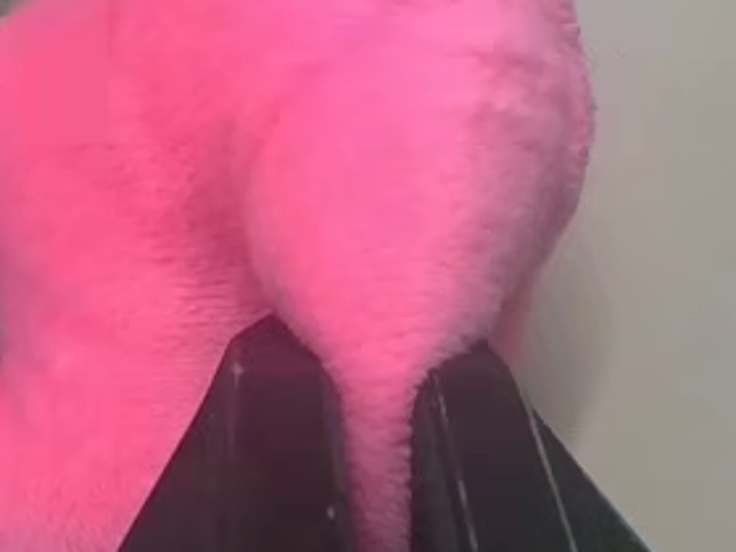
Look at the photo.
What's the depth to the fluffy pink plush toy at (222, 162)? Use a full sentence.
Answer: The estimated depth of the fluffy pink plush toy at (222, 162) from the camera is 9.8 centimetres.
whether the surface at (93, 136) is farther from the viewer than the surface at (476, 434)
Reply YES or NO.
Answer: YES
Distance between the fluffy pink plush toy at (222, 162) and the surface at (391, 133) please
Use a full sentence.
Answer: A string stretched from the fluffy pink plush toy at (222, 162) to the surface at (391, 133) would measure 2.0 centimetres.
